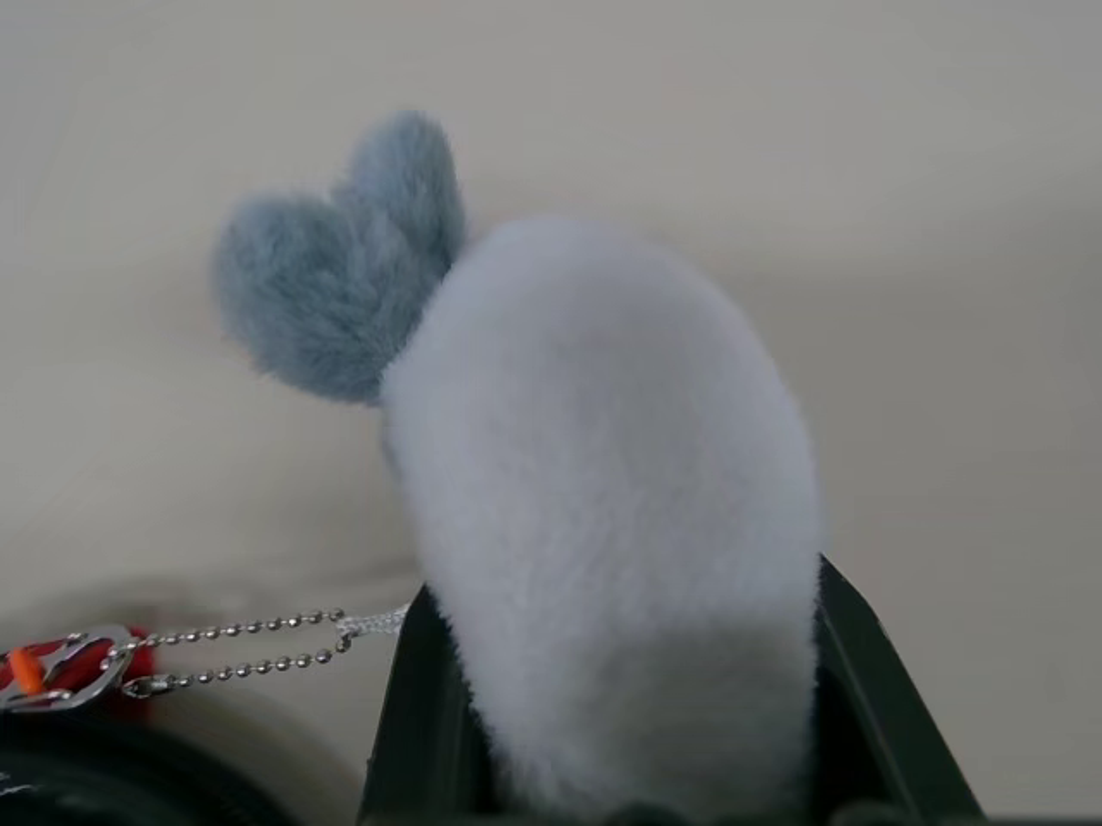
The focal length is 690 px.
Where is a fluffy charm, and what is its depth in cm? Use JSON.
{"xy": [598, 448], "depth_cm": 5.8}
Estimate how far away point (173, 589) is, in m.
0.149
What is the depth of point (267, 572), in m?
0.145
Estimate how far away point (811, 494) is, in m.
0.067
